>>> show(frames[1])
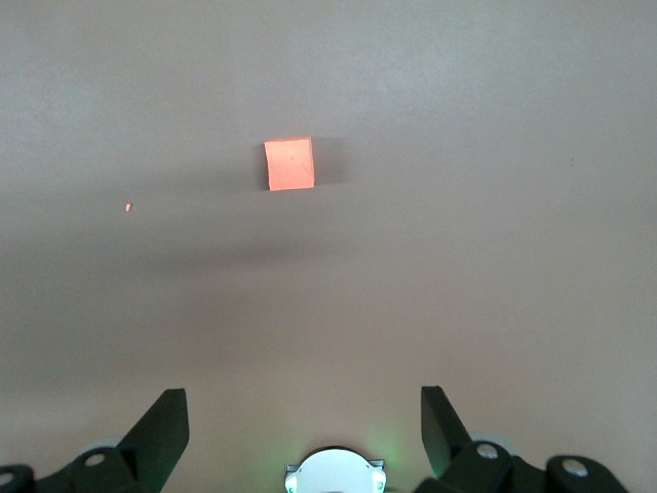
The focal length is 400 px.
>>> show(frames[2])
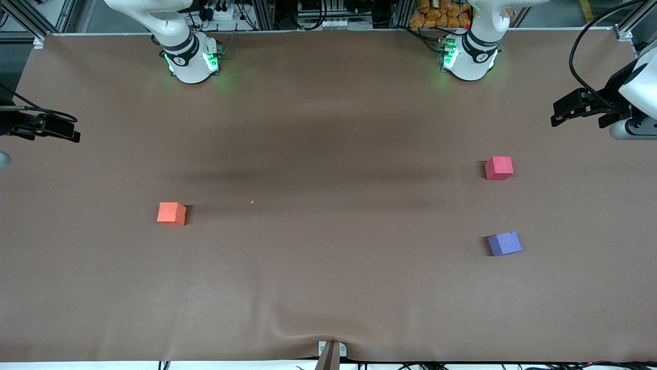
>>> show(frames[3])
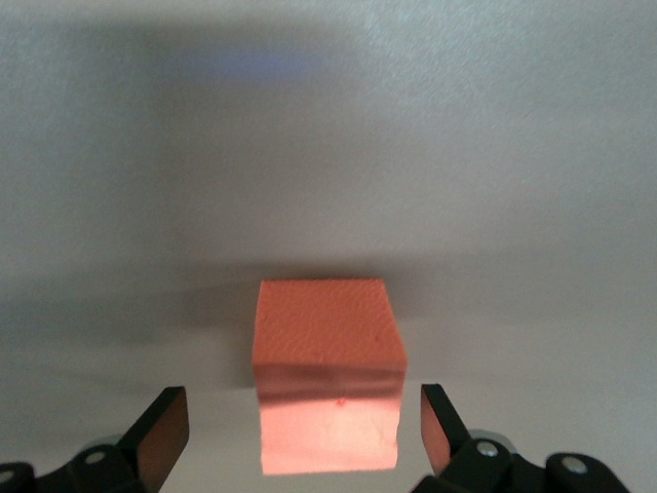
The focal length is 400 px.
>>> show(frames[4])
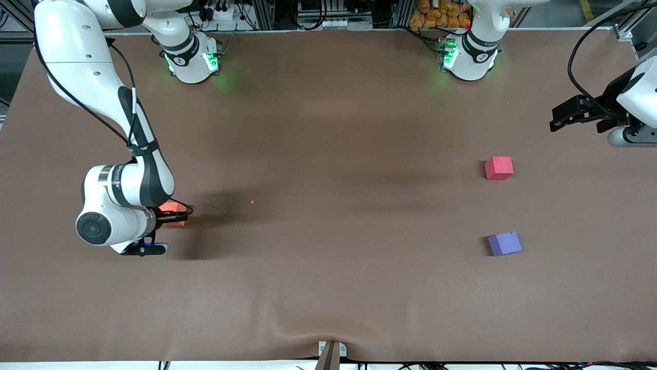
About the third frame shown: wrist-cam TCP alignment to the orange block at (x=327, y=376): right 0.009 m, up 0.015 m
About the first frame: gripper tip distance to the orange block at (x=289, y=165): 0.386 m
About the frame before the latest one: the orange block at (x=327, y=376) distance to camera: 0.145 m
